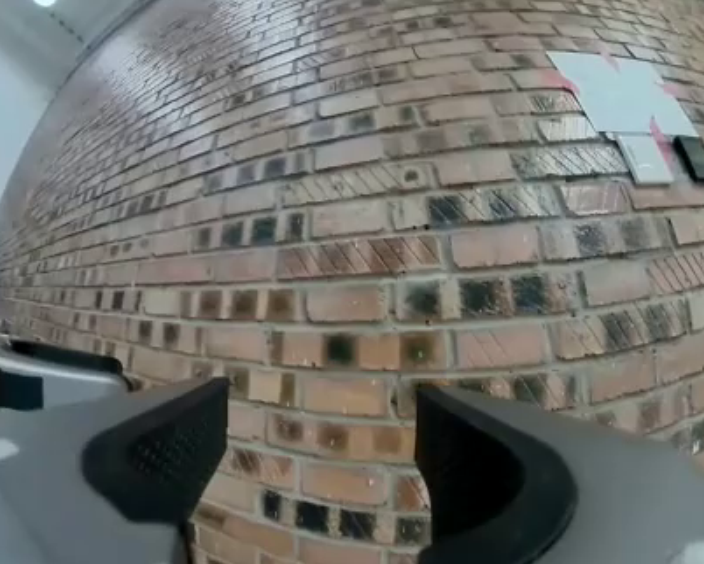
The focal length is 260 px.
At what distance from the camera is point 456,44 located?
0.405 m

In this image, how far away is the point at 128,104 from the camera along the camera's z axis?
2.379ft

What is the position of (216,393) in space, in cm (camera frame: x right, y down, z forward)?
(-4.4, 3.8, 7.9)

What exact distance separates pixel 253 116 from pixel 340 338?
0.495m

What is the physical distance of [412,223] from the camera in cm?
35.7

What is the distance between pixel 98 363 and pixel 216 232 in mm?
322

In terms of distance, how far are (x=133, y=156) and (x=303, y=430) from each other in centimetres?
87.0

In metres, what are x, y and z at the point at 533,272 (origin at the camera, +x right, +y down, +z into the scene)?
(0.231, -0.008, 0.310)

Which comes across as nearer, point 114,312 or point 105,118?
point 114,312

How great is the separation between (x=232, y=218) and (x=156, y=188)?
0.294m

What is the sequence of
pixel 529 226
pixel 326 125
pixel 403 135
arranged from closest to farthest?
pixel 529 226 < pixel 403 135 < pixel 326 125

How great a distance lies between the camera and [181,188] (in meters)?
0.490

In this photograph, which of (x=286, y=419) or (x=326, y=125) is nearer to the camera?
(x=286, y=419)

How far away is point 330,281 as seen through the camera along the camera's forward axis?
0.367 metres

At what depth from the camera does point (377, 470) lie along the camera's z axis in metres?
0.301

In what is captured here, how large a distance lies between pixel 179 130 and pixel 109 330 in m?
0.545

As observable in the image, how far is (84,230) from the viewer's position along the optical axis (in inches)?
23.12

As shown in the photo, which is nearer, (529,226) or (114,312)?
(529,226)

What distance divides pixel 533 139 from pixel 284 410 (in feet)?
1.768

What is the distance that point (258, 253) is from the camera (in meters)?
0.403

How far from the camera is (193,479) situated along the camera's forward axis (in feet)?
0.215

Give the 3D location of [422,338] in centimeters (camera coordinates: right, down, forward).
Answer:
(8.8, 7.0, 32.5)

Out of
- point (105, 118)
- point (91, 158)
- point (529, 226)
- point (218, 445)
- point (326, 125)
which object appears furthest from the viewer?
point (105, 118)
